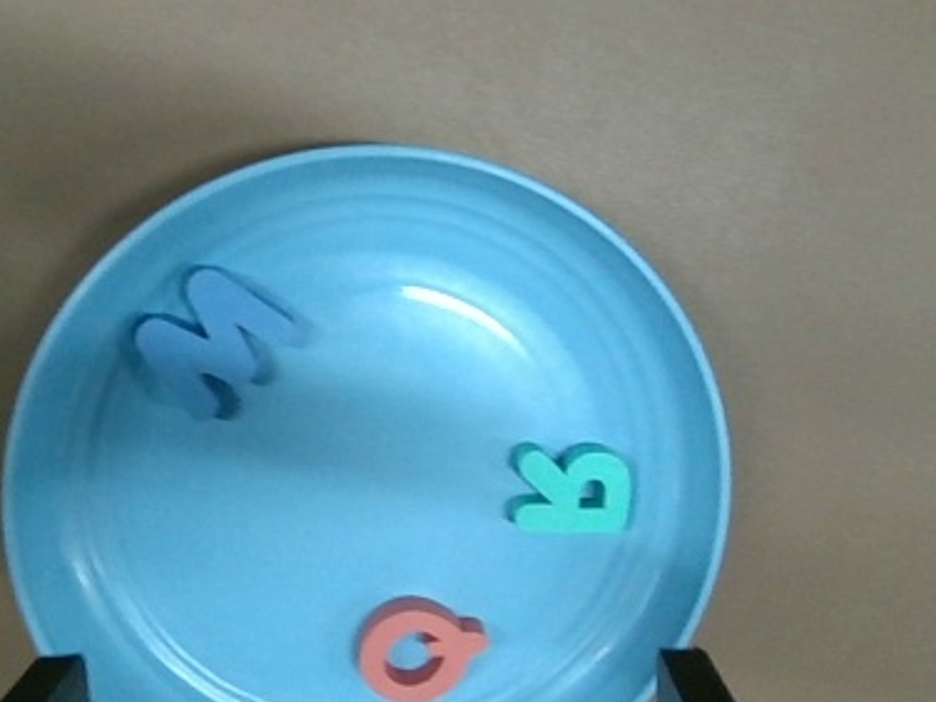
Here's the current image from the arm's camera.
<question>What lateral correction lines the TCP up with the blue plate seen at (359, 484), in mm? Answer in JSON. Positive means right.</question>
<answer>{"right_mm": -11}</answer>
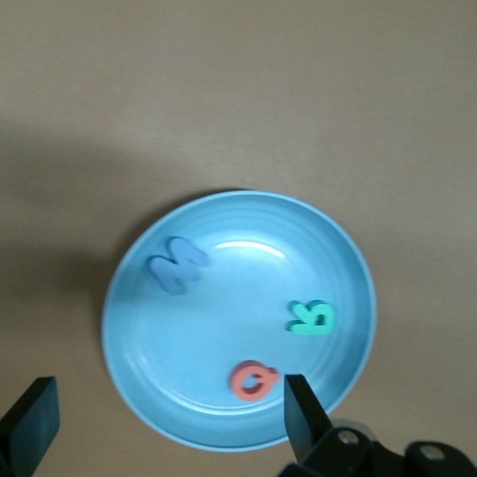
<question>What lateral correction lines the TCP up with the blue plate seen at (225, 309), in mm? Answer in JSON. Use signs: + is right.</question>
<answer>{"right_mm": 33}</answer>
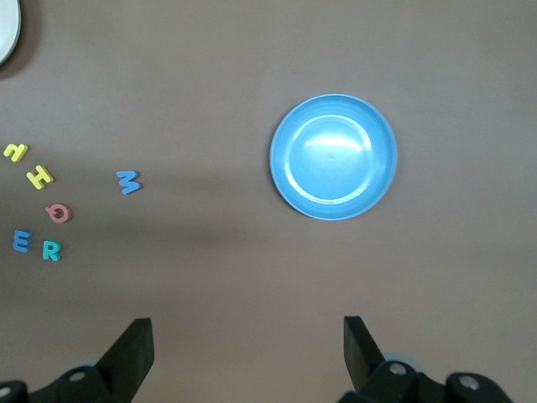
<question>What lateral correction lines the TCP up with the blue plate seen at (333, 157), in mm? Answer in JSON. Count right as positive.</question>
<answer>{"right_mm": 118}</answer>
